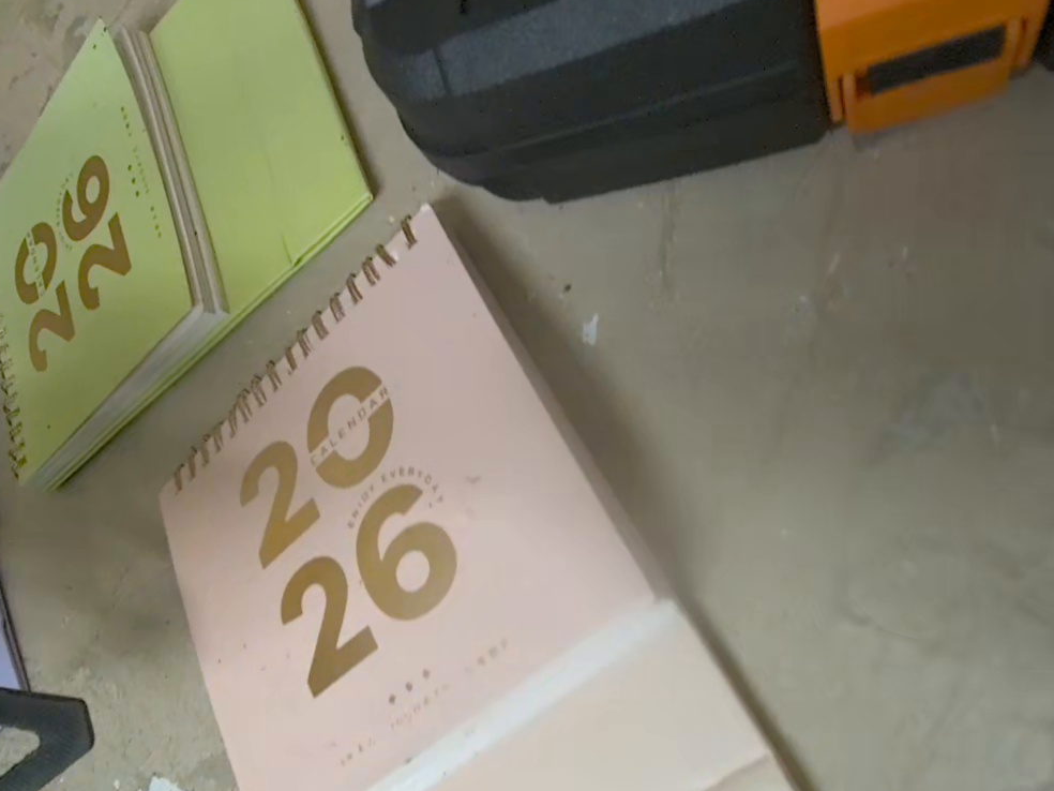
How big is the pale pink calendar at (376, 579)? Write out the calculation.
Real size ≈ 14.8 cm
Edge pixels: (255, 381), (481, 749)
Apparent size = √((481 − 255)² + (749 − 381)²) = 432 px
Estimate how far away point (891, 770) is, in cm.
16.2
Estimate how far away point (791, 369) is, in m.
0.182
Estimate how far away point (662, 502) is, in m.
0.197
